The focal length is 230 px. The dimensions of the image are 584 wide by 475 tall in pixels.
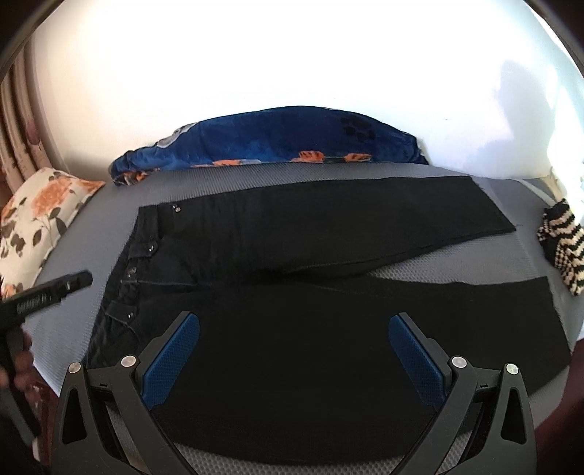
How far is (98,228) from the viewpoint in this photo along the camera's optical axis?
0.39m

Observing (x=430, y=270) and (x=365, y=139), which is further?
(x=365, y=139)

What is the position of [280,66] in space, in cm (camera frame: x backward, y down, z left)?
(-37.4, -39.2, 2.6)

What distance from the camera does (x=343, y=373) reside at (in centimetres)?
19.2

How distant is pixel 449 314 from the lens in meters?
0.22

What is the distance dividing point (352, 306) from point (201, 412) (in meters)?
0.20

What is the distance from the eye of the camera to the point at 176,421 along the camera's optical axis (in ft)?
0.51

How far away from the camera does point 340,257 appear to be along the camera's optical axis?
0.28 metres

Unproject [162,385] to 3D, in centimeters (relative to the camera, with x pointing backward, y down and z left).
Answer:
(-6.7, 5.6, 5.2)

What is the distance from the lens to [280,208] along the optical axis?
0.36m

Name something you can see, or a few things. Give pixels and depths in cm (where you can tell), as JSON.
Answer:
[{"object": "flowered pillow", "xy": [40, 216]}, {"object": "black denim pants", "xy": [328, 328], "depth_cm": 22.6}, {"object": "blue blanket", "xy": [274, 142], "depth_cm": 42.7}, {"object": "grey mesh bed", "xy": [110, 219]}]

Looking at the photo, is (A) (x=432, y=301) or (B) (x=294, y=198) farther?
(B) (x=294, y=198)

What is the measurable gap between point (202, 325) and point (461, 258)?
374 mm

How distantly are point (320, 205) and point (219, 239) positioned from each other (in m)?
0.17

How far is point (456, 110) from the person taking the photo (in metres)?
0.37

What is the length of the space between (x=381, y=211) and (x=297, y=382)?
0.28 metres

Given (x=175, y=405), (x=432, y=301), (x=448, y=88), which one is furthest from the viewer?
(x=448, y=88)

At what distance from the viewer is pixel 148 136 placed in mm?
501
